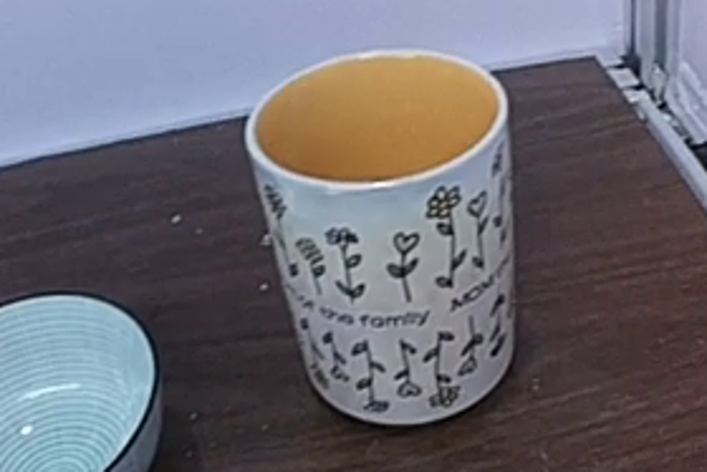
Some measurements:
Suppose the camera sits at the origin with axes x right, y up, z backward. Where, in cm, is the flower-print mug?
2.0, 4.1, -32.6
